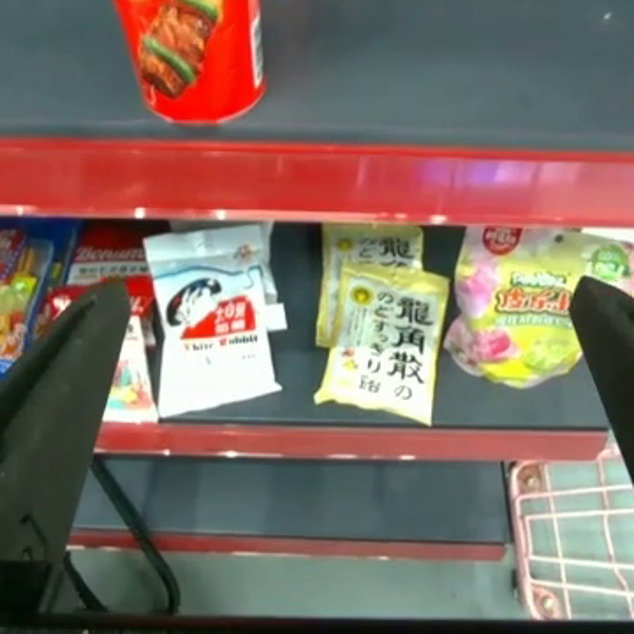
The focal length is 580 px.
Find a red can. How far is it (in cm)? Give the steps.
Location: (191, 43)
Edges: (132, 61), (261, 61)
Span in pixels = 261 − 132 = 129 px
Actual span ≈ 6.0 cm
Distance = focal length × actual span ÷ span in pixels = 580 × 6.0 ÷ 129 = 27.0 cm
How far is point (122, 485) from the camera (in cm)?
102.8
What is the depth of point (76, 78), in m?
0.31
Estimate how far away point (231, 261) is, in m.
0.71
